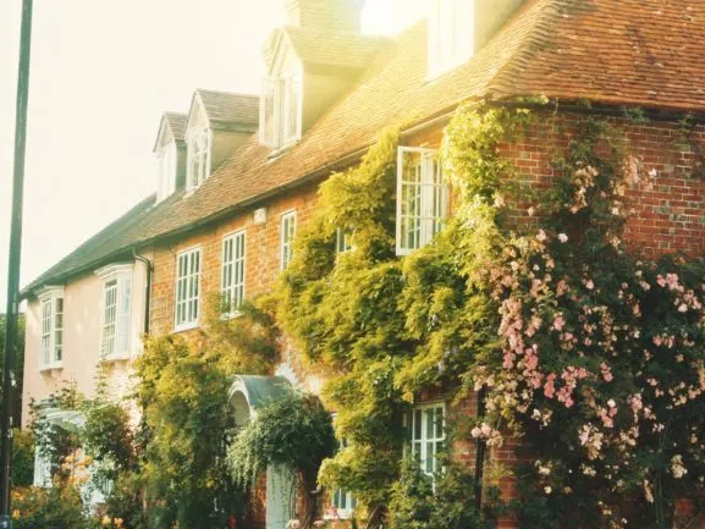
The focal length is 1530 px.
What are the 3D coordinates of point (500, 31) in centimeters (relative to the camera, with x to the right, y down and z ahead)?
(193, -304, 1985)

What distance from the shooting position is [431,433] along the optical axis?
18.3m

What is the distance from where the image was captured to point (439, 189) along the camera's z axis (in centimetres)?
1841

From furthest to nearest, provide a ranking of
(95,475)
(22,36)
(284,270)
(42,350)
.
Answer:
(42,350) > (95,475) > (284,270) > (22,36)

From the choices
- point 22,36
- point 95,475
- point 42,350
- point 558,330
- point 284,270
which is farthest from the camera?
point 42,350

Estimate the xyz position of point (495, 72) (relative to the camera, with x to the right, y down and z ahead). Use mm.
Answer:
(1637, -2197, 17452)

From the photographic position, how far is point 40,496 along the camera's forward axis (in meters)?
15.4

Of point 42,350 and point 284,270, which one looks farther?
point 42,350

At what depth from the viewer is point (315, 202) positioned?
21.8 metres

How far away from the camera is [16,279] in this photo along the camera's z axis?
12.0 m

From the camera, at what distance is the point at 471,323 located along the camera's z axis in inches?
658

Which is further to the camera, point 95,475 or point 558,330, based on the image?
point 95,475

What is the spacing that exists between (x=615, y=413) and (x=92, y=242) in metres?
23.9

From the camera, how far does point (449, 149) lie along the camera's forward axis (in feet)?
56.7

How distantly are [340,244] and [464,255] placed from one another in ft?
12.9

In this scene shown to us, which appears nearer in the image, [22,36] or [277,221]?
[22,36]

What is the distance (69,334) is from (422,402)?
1841cm

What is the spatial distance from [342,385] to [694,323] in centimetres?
450

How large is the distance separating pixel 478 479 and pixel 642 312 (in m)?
2.61

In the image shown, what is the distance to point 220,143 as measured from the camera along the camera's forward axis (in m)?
30.0

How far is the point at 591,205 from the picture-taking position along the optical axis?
16.8 meters

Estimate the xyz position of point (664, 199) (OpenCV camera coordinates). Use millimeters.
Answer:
(3617, -753, 17599)

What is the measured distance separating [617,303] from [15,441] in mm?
16803
